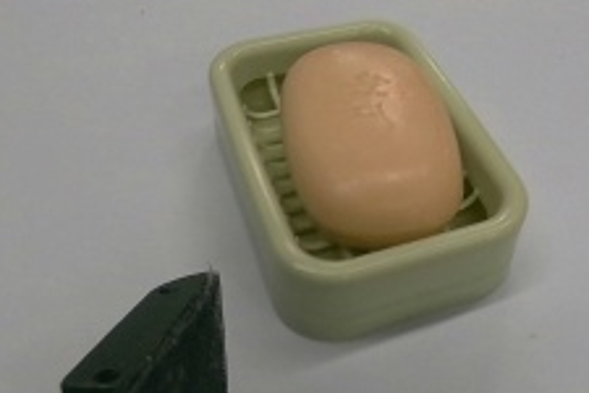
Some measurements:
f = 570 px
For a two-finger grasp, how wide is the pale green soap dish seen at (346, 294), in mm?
That'd be about 85 mm.

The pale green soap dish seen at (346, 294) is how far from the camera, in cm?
Roughly 16.1 cm.

